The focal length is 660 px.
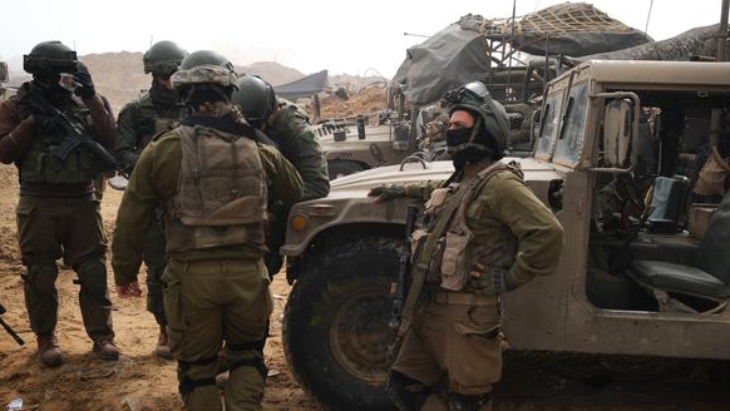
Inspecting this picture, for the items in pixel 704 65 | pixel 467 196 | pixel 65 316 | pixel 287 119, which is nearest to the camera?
pixel 467 196

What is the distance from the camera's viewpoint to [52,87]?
4110 millimetres

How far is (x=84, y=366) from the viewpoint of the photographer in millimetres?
4206

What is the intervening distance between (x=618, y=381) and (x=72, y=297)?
442 centimetres

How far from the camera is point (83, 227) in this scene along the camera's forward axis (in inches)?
167

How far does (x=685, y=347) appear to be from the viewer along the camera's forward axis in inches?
126

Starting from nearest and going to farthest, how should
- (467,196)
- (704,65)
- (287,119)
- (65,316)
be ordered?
1. (467,196)
2. (704,65)
3. (287,119)
4. (65,316)

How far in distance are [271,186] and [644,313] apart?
1939 mm

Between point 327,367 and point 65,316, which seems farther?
point 65,316

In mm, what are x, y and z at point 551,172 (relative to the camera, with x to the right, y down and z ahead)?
(995, -177, 3485)

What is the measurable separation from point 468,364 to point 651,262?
5.62ft

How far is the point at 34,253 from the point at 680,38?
8481 millimetres

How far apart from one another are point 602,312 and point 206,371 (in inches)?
75.6

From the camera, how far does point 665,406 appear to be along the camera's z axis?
3.76 metres

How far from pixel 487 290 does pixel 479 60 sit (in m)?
8.64

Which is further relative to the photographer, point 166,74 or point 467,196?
point 166,74

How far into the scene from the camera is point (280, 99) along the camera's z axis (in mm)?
3799

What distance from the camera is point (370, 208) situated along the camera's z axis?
11.3 feet

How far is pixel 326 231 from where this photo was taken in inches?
144

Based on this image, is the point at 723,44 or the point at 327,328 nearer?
the point at 327,328

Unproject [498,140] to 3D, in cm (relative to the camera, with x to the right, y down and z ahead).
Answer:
(54, -26, 262)

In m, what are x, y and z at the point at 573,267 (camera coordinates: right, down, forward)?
(1.02, 0.30, 3.19)

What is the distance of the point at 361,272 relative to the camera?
3457 millimetres
